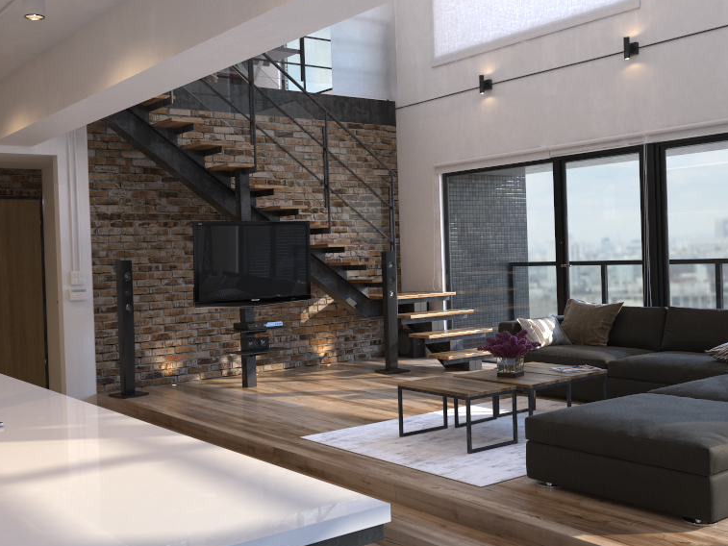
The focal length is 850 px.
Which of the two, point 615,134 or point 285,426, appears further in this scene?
point 615,134

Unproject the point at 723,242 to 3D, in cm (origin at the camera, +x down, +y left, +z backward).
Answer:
(-24, -289, -691)

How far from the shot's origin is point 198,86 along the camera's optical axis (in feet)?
24.0

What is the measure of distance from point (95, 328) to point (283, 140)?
2420mm

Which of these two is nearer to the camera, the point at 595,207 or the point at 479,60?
the point at 595,207

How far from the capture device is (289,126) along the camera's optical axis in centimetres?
788

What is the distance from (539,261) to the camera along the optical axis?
8.39 metres

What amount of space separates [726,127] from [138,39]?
181 inches

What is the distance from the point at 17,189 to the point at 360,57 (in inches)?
157

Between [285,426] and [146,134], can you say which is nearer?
[285,426]

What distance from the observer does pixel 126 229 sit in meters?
7.90

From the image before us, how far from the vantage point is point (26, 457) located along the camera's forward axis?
2.12 metres

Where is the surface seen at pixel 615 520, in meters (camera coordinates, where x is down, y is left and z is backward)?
(1.07, -1.08, -3.70)

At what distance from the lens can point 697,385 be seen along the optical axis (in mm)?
4840

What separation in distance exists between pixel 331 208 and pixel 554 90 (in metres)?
2.39

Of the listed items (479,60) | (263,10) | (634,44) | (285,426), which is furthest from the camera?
(479,60)

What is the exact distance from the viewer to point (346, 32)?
370 inches

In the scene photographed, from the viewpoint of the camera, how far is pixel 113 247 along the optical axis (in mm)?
7835

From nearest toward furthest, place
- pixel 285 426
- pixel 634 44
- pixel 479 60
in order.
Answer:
pixel 285 426, pixel 634 44, pixel 479 60

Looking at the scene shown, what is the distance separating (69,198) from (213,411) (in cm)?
248

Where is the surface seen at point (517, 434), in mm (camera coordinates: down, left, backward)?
(1025, -973, -5424)

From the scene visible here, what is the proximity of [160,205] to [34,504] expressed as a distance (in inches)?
261

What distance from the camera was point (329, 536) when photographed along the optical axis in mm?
1543
